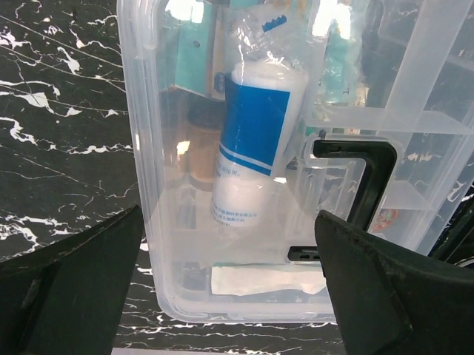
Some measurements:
[request] How wide is the blue label at pixel (255,109), for grasping purposes?
[reply] about 24 millimetres
[request] I'm curious how long the blue label at pixel (255,109) is.
[reply] about 34 millimetres
[request] Guess how far the blue label at pixel (255,109) is from the lens.
[reply] about 120 millimetres
